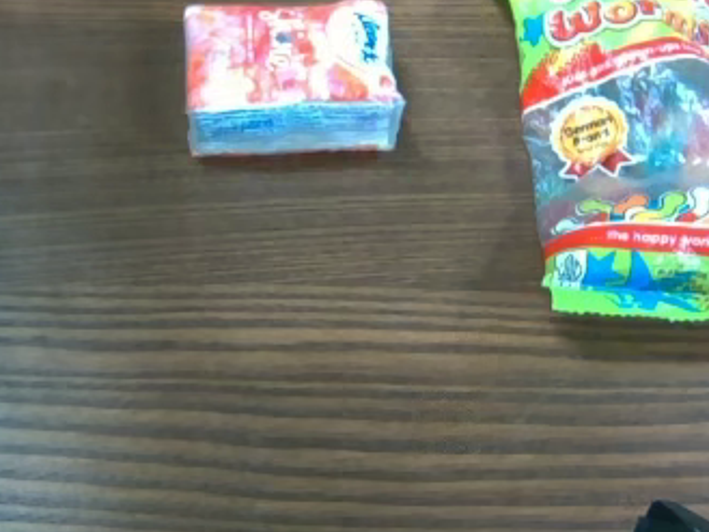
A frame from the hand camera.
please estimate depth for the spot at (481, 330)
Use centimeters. 23.7 cm
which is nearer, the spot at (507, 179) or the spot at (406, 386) The spot at (406, 386)
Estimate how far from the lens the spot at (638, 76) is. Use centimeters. 25.5 cm
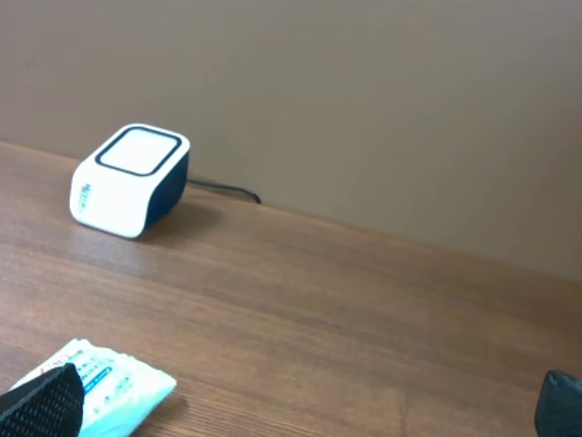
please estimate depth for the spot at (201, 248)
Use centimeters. 52.0 cm
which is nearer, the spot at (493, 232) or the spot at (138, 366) The spot at (138, 366)
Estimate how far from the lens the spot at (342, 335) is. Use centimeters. 42.6 cm
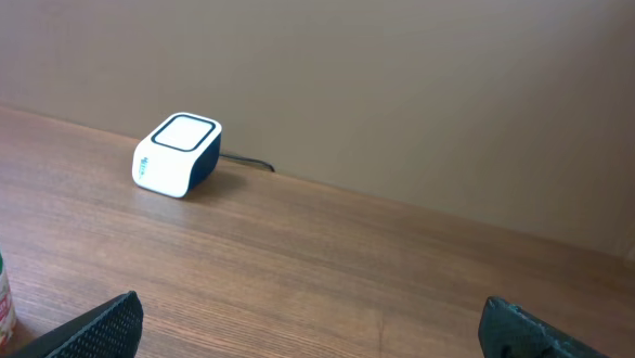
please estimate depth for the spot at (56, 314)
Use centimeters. 28.9 cm
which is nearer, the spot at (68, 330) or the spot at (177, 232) The spot at (68, 330)
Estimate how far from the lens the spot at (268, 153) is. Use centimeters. 64.2 cm
